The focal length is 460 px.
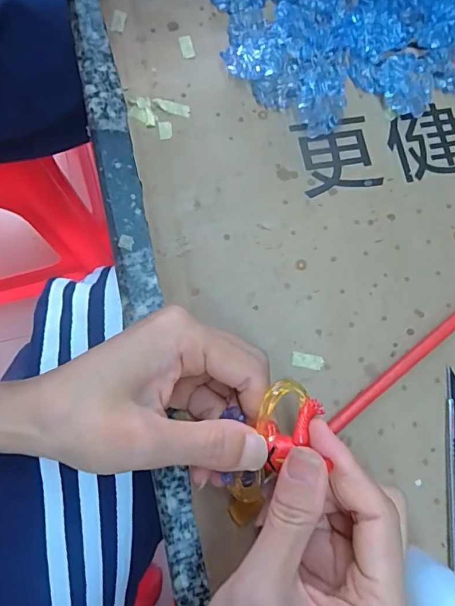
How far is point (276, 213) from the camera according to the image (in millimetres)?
271

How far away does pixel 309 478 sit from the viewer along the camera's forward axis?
0.588 ft

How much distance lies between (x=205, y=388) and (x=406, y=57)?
0.773ft

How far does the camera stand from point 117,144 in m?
0.29

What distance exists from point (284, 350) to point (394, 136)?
15.5cm

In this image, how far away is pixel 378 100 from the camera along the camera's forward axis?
0.30 meters

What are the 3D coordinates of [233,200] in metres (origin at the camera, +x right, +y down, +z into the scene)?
(0.004, -0.059, 0.272)

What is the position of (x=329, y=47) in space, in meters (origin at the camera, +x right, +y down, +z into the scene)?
(0.065, -0.160, 0.291)

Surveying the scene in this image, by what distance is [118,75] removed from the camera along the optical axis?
29.7cm

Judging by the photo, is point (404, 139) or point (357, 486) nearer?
point (357, 486)

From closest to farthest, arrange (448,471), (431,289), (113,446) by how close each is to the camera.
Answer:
(113,446) → (448,471) → (431,289)

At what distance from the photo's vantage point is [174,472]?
0.24 meters

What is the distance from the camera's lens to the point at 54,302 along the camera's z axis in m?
0.29

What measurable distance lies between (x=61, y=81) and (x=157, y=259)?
290mm

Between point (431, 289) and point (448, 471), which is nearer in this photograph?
point (448, 471)

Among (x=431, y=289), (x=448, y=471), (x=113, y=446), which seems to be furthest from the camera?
(x=431, y=289)

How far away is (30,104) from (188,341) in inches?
14.88

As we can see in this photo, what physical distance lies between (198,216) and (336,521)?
175 millimetres

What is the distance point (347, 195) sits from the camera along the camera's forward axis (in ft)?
0.91

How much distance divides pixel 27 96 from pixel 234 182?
293 millimetres

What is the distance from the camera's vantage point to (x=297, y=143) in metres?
0.28

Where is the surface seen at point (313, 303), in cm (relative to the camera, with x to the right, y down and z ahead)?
(4.9, 0.1, 25.9)
